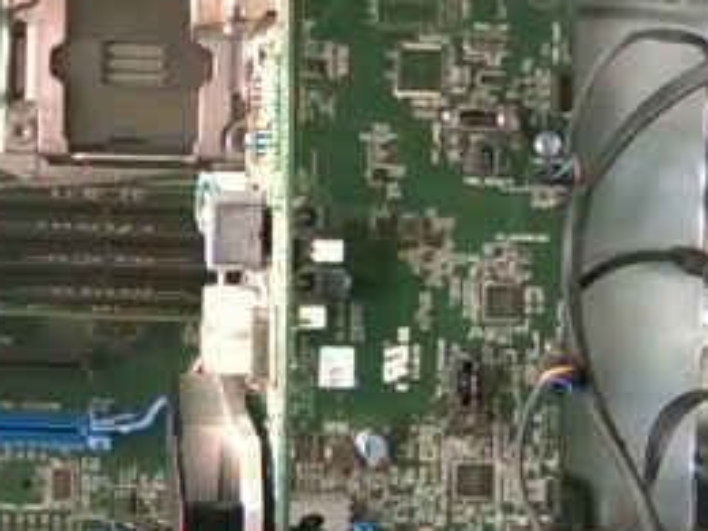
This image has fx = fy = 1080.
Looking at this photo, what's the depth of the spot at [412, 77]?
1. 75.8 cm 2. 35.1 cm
2
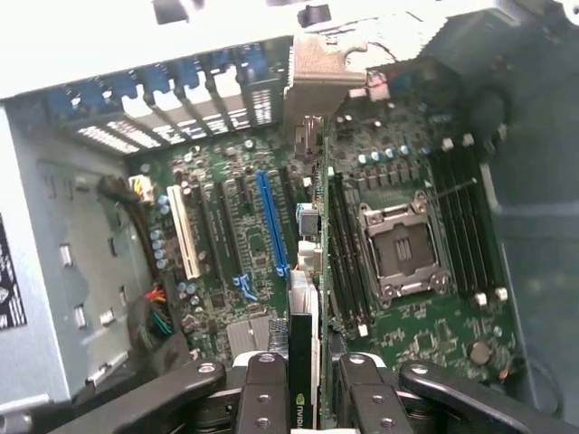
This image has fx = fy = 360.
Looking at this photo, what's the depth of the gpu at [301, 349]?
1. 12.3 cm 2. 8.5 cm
1
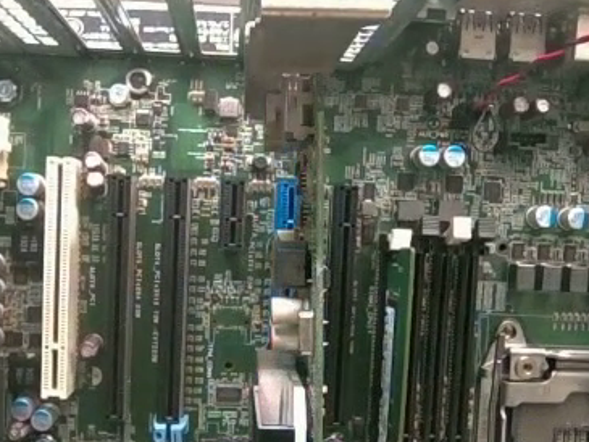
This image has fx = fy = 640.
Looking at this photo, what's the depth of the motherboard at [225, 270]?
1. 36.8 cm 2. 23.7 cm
2
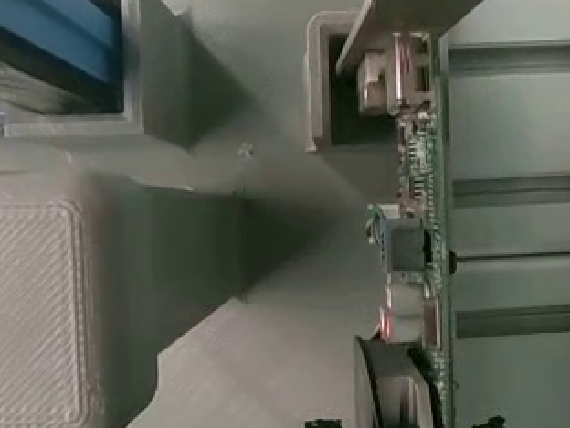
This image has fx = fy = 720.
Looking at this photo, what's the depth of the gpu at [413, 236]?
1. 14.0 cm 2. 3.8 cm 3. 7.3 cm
1
